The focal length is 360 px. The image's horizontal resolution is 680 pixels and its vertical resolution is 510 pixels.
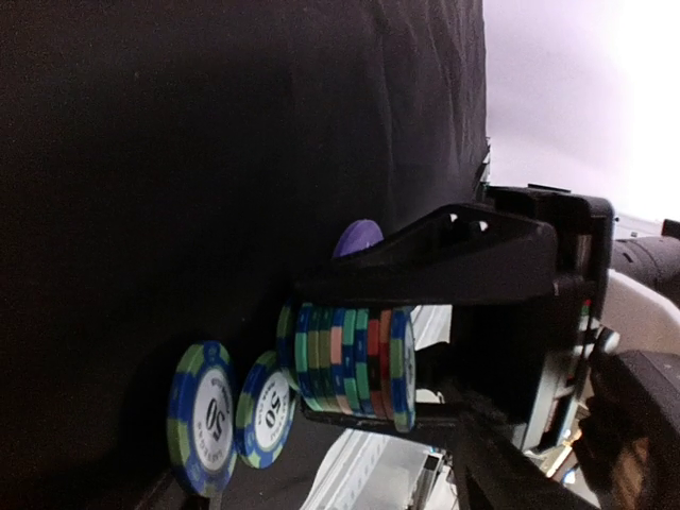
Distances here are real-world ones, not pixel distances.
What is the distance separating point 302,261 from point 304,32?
0.251 ft

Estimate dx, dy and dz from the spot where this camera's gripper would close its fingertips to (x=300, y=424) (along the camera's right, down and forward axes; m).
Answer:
(-0.016, 0.020, 0.044)

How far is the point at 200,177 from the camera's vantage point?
0.259 feet

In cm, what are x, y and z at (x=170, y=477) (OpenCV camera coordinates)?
(-3.7, 5.0, 6.3)

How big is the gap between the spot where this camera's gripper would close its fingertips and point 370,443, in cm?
16.0

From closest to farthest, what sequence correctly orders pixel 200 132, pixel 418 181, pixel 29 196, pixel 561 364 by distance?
pixel 29 196
pixel 200 132
pixel 561 364
pixel 418 181

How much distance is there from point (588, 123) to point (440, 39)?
1.441 ft

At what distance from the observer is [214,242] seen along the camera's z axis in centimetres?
8.6

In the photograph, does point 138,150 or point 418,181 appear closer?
point 138,150

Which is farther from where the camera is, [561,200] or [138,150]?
[561,200]

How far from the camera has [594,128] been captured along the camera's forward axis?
48.9 cm

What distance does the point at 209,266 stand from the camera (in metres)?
0.086

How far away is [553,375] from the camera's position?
0.320ft

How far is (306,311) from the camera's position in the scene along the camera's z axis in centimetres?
10.4

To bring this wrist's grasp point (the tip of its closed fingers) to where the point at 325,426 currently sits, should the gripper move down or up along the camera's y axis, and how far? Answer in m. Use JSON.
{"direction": "down", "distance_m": 0.033}

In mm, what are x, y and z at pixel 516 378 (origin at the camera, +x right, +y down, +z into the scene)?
(59, 42, 104)

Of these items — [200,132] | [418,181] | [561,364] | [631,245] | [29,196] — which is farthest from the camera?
[418,181]

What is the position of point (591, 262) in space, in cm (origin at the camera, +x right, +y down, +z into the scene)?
(7.8, 0.4, 9.3)

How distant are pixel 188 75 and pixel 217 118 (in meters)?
0.013

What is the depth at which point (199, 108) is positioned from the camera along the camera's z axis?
7.4cm

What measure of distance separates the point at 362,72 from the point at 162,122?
98 mm

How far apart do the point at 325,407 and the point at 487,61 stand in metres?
0.614

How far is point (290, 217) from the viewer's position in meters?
0.113

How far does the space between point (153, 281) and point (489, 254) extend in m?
0.083

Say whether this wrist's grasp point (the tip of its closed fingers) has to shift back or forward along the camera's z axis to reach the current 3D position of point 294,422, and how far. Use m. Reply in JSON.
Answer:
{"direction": "forward", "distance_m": 0.041}

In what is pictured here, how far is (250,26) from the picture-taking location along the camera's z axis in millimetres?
81

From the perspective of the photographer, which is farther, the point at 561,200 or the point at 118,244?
the point at 561,200
